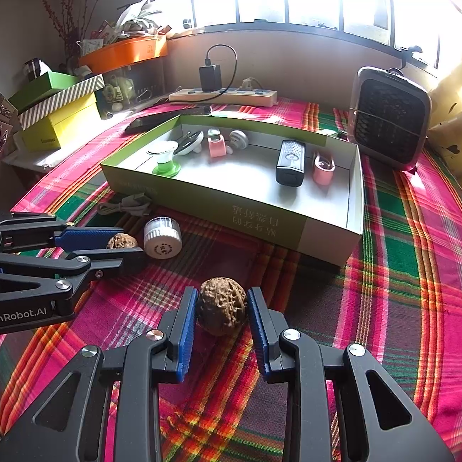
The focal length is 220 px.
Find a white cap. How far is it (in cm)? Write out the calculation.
Location: (163, 238)
Edge pixels: (162, 216), (162, 259)
Apparent span = 259 - 216 = 43 px
Real span ≈ 3.0 cm
Depth = focal length * real span / apparent span = 220 * 3.0 / 43 = 15.3 cm
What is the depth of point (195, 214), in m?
0.18
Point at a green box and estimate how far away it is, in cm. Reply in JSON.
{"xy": [278, 215], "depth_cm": 13.6}
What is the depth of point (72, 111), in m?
0.36
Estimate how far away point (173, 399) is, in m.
0.10
